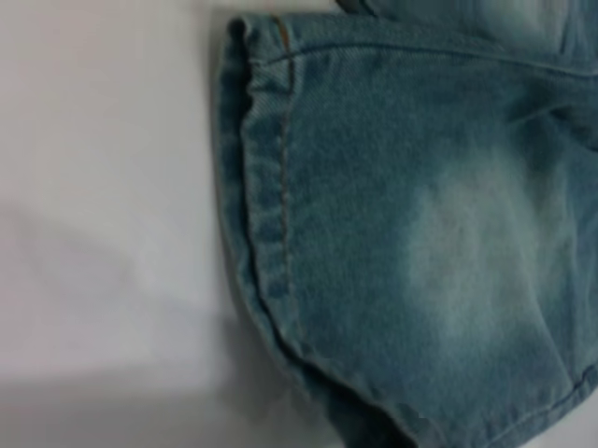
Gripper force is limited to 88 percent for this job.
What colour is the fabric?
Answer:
The fabric is blue with faded, paler patches.
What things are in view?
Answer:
A blue denim garment and a plain whitish surface are in view.
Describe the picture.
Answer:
A blurry close-up shows a faded blue denim garment with stitched edges against a plain whitish surface.
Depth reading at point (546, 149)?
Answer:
318 millimetres.
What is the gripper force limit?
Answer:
The gripper force limit is 88 percent.
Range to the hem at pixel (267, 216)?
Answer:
183 millimetres.
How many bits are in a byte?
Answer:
Eight bits
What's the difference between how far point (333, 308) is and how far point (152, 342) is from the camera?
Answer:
49 millimetres.
